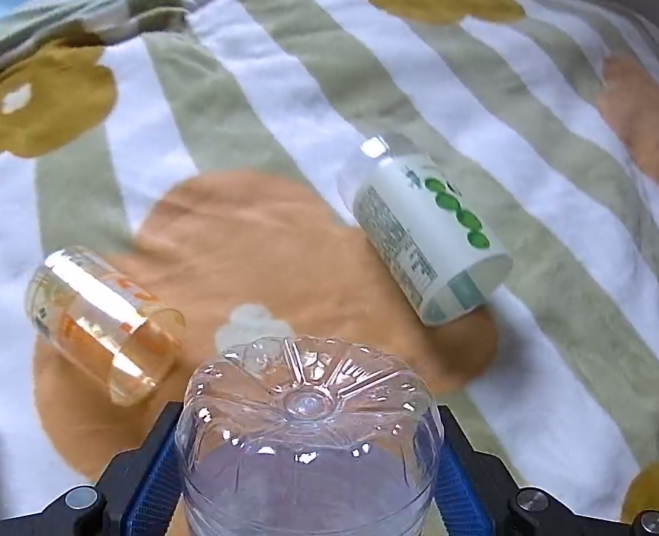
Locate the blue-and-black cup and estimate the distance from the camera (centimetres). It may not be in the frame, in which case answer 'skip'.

skip

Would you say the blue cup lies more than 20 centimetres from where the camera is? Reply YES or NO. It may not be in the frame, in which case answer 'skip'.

skip

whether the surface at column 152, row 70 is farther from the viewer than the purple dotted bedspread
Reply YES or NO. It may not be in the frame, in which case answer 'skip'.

skip

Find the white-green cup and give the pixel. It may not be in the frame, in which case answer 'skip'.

column 429, row 233

